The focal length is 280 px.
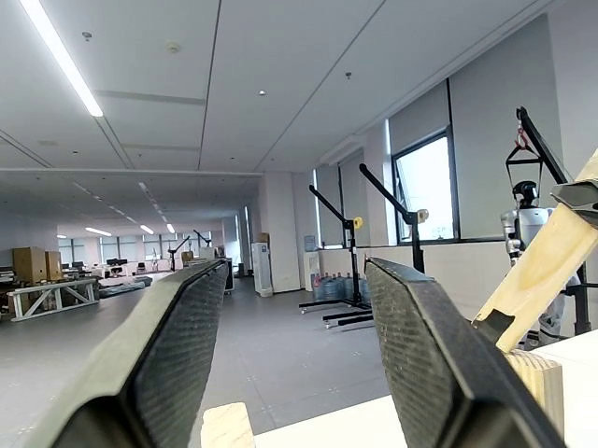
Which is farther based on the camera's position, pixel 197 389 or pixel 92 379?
pixel 197 389

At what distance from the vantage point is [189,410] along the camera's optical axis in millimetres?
79

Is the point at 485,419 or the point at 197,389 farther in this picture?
the point at 197,389

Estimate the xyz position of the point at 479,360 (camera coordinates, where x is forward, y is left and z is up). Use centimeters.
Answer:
(6.1, -3.9, -2.5)

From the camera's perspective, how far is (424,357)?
6.5 cm

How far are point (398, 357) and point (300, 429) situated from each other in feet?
1.576

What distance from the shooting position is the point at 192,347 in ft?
0.257

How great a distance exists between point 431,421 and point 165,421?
6.2 centimetres

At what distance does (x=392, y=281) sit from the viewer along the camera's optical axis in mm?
79

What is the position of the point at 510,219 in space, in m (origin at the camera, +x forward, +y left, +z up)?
(1.877, -1.398, 0.165)

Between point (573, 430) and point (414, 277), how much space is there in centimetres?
56.6

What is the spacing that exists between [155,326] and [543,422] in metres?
0.083

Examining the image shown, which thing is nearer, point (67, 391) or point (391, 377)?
point (67, 391)

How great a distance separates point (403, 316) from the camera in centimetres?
7.3

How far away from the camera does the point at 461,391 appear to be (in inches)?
2.25

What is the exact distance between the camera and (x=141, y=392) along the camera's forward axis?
0.059 meters

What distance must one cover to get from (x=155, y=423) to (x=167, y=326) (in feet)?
0.070

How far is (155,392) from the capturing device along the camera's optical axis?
63 millimetres

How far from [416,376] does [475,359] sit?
0.55 inches

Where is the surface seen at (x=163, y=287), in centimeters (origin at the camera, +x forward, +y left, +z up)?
(7.3, 3.5, -1.1)

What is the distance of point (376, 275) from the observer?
9.3cm
